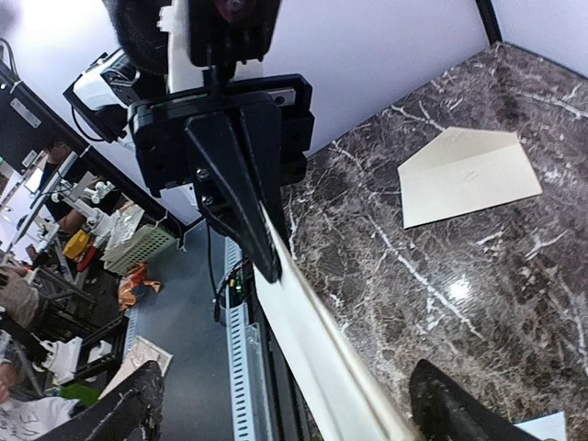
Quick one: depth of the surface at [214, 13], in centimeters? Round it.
Looks like 10 centimeters.
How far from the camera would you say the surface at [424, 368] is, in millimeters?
I'd estimate 84 millimeters.
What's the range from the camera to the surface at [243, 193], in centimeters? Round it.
Approximately 13 centimeters.
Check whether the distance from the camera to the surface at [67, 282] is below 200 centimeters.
No.
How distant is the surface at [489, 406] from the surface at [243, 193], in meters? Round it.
Estimated: 0.33 meters.
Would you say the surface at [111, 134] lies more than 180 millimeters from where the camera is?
Yes.
